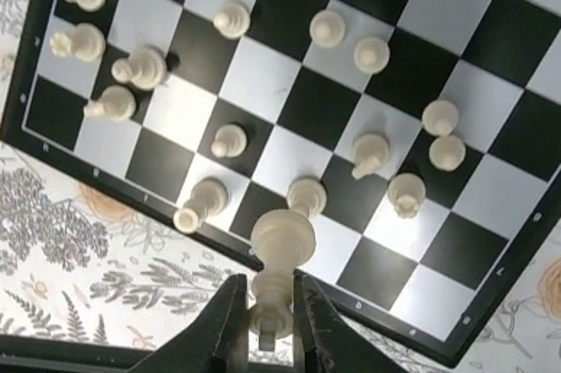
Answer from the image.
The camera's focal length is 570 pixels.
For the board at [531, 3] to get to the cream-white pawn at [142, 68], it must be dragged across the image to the left.
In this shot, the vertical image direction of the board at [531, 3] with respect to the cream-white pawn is up.
